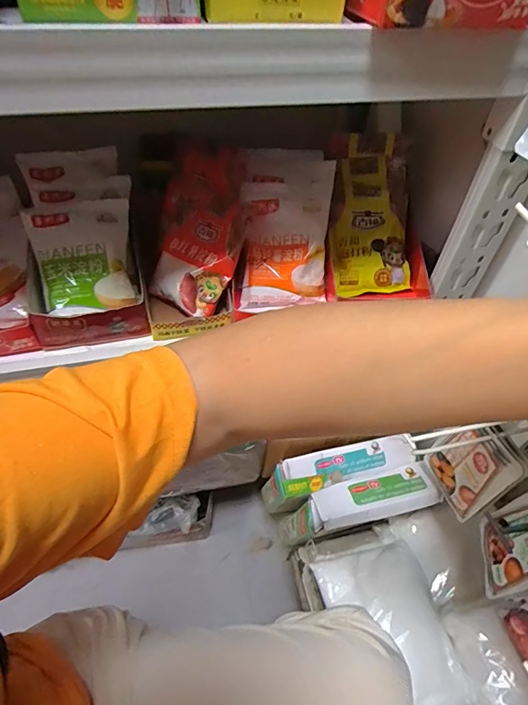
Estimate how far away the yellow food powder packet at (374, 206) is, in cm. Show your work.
Edge pixels: (363, 135), (370, 295)
Real size ≈ 26.9 cm
Apparent size = sqrt((370 - 363)^2 + (295 - 135)^2) = 160 px
Focal length ≈ 420 px
Depth = focal length * real size / apparent size = 420 * 26.9 / 160 = 70.6 cm
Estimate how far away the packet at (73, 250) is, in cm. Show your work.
Edge pixels: (75, 203), (90, 313)
Real size ≈ 15.8 cm
Apparent size = sqrt((90 - 75)^2 + (313 - 203)^2) = 111 px
Depth = focal length * real size / apparent size = 420 * 15.8 / 111 = 59.8 cm
